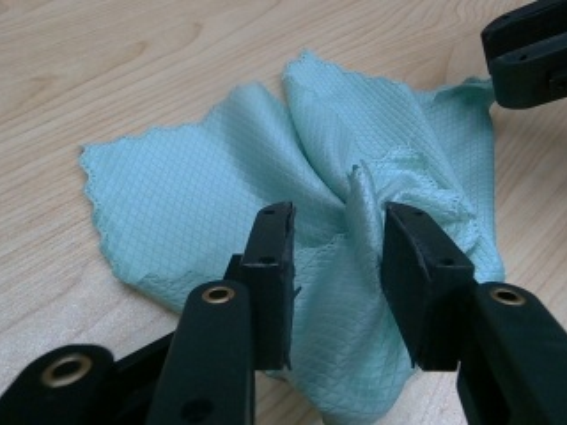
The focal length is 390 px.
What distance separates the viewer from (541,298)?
0.156m

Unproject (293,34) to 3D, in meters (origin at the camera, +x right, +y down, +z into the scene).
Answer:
(0.006, -0.103, 0.222)

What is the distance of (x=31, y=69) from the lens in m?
0.180

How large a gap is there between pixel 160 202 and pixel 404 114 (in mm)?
121

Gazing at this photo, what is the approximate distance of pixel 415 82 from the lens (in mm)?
217

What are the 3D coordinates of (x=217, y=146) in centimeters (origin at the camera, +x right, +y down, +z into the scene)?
(-2.9, -2.9, 17.2)

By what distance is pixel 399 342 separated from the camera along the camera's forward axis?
0.317ft

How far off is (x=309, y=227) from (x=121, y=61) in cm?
12.8

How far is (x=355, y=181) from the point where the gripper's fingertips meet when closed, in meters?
0.021

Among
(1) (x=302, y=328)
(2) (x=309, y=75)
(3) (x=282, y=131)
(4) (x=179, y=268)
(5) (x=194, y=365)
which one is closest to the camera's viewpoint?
(5) (x=194, y=365)

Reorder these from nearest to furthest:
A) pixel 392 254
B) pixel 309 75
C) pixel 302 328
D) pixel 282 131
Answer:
pixel 392 254 → pixel 302 328 → pixel 282 131 → pixel 309 75

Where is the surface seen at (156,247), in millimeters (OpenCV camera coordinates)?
(-46, 13, 143)

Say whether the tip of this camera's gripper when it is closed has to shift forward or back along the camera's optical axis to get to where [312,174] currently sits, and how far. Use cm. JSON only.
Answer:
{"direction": "forward", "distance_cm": 3.9}

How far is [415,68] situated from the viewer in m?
0.223

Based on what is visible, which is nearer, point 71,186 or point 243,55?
point 71,186

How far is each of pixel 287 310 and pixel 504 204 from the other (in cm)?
14.7

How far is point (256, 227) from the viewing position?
91 mm

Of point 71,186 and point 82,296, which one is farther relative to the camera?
point 71,186

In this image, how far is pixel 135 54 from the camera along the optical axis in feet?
0.639

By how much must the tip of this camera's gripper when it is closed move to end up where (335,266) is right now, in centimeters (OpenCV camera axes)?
(0.2, 1.0, 1.4)

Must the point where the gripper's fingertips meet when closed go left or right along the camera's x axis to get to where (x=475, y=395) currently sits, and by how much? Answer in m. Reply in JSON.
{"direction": "right", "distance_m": 0.018}

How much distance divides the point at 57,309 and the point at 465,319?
123 mm

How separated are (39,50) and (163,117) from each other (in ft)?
0.233

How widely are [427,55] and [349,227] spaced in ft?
0.522

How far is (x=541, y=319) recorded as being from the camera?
60 mm

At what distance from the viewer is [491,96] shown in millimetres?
197

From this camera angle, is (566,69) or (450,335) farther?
(566,69)
